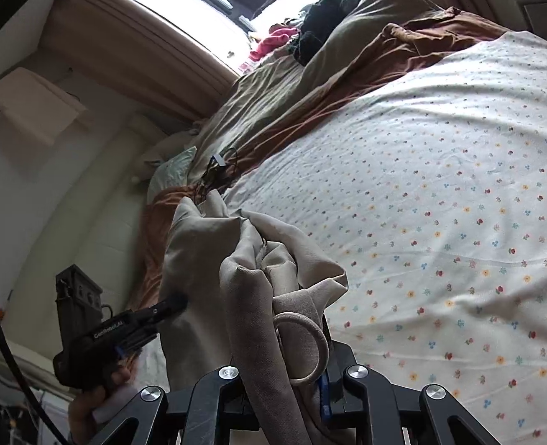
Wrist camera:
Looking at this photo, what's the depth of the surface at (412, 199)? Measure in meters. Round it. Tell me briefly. The surface at (412, 199) sits 0.30 m from the camera.
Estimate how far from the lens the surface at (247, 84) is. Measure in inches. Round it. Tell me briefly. From the lens, the surface at (247, 84) is about 51 in away.
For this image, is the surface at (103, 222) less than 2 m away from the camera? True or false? True
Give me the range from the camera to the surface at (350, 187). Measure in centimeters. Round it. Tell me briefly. From the lens, the surface at (350, 187) is about 42 cm away.
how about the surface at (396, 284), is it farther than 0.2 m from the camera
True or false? True
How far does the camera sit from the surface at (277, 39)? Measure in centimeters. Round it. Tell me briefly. The camera sees the surface at (277, 39) at a depth of 135 cm.
